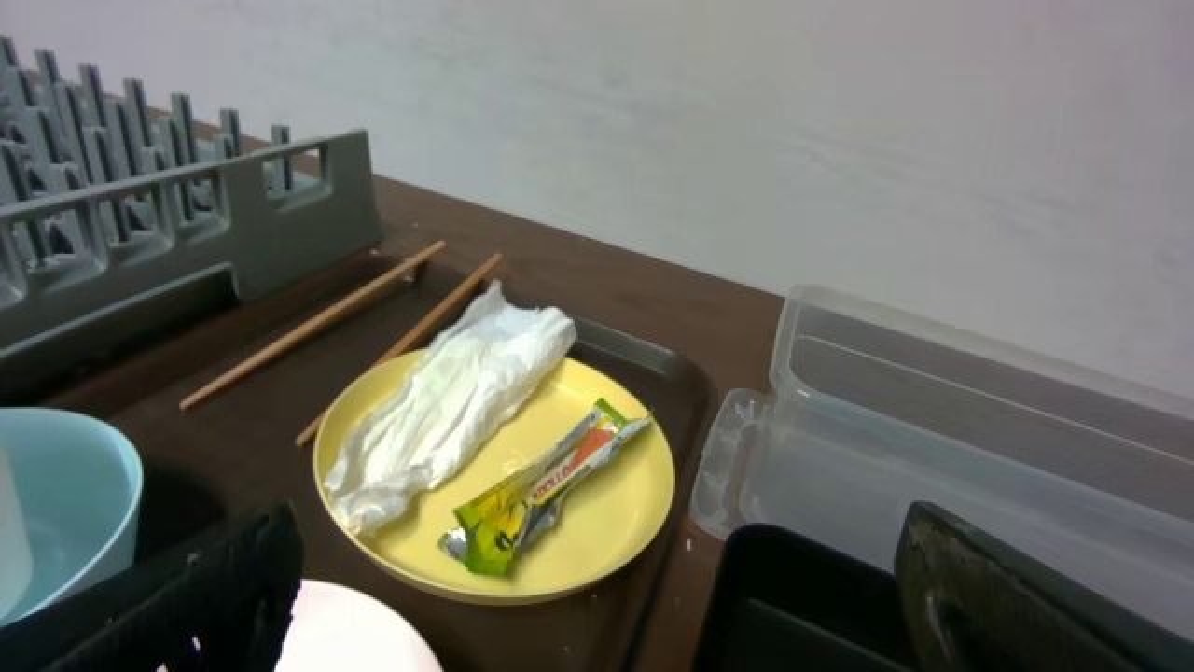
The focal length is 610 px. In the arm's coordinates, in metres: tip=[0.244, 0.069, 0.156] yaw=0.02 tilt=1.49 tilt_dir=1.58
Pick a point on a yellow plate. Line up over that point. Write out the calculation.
Yellow plate: pixel (616, 506)
Where the gripper would land: below the picture
Gap right in the picture ≈ 0.033 m
Gap up in the picture ≈ 0.166 m
Picture right, in the arm's axes = (cos(yaw), sin(yaw)) = (cos(0.02), sin(0.02)) = (1.000, 0.020)
Picture up, in the arm's axes = (-sin(yaw), cos(yaw)) = (-0.020, 1.000)
Move = gap right × picture right + gap up × picture up = 0.033 × (1.000, 0.020) + 0.166 × (-0.020, 1.000) = (0.030, 0.167) m
Target = tip + move = (0.244, 0.069) + (0.030, 0.167) = (0.274, 0.236) m
Distance to move = √(0.030² + 0.167²) = 0.170 m
Lined up to begin with (within 0.02 m)? 0.170 ≥ 0.02, so no
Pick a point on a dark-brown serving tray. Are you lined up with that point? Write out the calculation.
Dark-brown serving tray: pixel (226, 463)
Where the gripper would land: below the picture
Gap right in the picture ≈ -0.163 m
Gap up in the picture ≈ 0.162 m
Picture right, in the arm's axes = (cos(yaw), sin(yaw)) = (cos(0.02), sin(0.02)) = (1.000, 0.020)
Picture up, in the arm's axes = (-sin(yaw), cos(yaw)) = (-0.020, 1.000)
Move = gap right × picture right + gap up × picture up = -0.163 × (1.000, 0.020) + 0.162 × (-0.020, 1.000) = (-0.166, 0.159) m
Target = tip + move = (0.244, 0.069) + (-0.166, 0.159) = (0.078, 0.228) m
Distance to move = √((-0.166)² + 0.159²) = 0.230 m
Lined up (within 0.02 m)? 0.230 ≥ 0.02, so no
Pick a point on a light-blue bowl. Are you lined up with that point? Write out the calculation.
Light-blue bowl: pixel (71, 458)
Where the gripper would land: below the picture
Gap right in the picture ≈ -0.200 m
Gap up in the picture ≈ 0.123 m
Picture right, in the arm's axes = (cos(yaw), sin(yaw)) = (cos(0.02), sin(0.02)) = (1.000, 0.020)
Picture up, in the arm's axes = (-sin(yaw), cos(yaw)) = (-0.020, 1.000)
Move = gap right × picture right + gap up × picture up = -0.200 × (1.000, 0.020) + 0.123 × (-0.020, 1.000) = (-0.202, 0.119) m
Target = tip + move = (0.244, 0.069) + (-0.202, 0.119) = (0.042, 0.188) m
Distance to move = √((-0.202)² + 0.119²) = 0.234 m
Lined up (within 0.02 m)? 0.234 ≥ 0.02, so no
